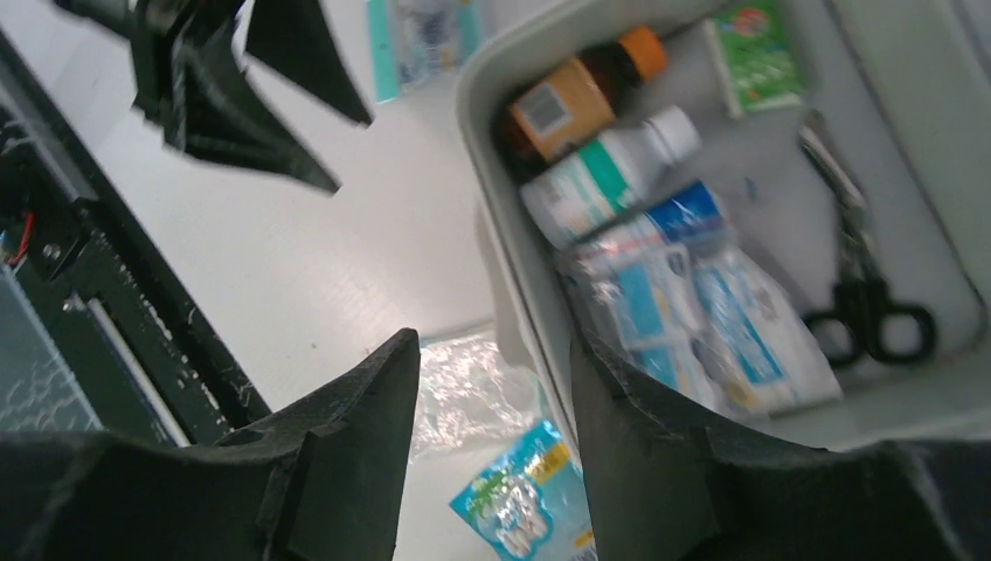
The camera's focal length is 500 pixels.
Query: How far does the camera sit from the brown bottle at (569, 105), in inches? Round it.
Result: 11 inches.
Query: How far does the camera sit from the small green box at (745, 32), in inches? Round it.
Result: 11 inches.
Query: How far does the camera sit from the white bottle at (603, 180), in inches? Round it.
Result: 11 inches.
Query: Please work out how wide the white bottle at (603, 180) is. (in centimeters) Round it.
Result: 4 centimeters.
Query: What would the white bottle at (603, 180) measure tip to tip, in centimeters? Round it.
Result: 10 centimeters.
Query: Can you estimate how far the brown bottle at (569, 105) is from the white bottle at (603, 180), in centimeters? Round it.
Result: 5 centimeters.
